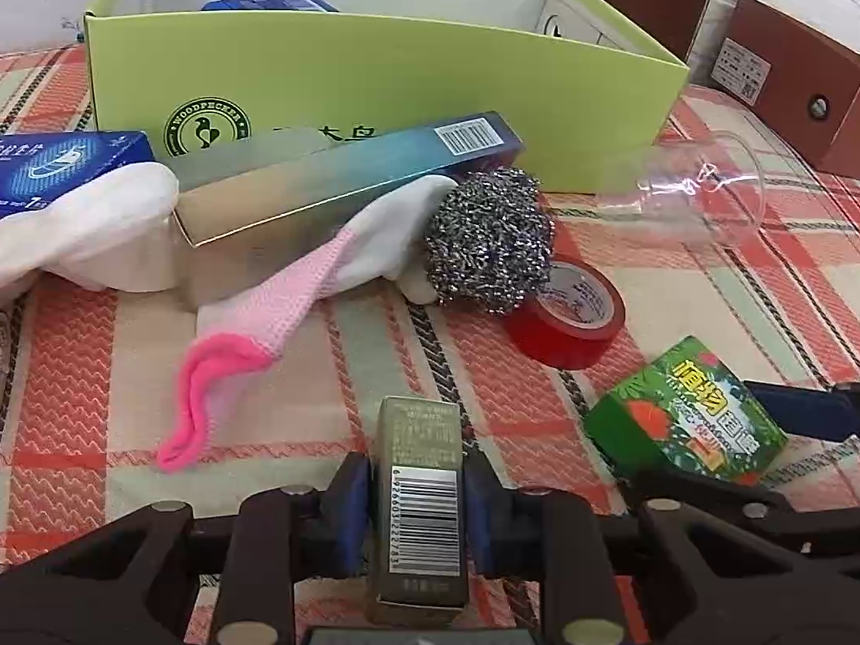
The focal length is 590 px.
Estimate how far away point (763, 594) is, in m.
0.061
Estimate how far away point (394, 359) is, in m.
0.202
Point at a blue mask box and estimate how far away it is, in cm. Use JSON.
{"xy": [37, 166], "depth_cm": 18.6}
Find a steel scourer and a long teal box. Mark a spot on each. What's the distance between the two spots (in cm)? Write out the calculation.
Steel scourer: pixel (491, 238), depth ~ 19.6 cm
Long teal box: pixel (341, 174), depth ~ 19.6 cm
Gap across the image ~ 5.6 cm
Depth gap = 19.6 - 19.6 = 0.0 cm
Total distance = sqrt(gap across the image**2 + depth gap**2) = sqrt(5.6**2 + 0.0**2) = 5.6 cm
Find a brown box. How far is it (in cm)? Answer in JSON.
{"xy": [830, 91], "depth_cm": 39.9}
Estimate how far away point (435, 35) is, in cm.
21.1
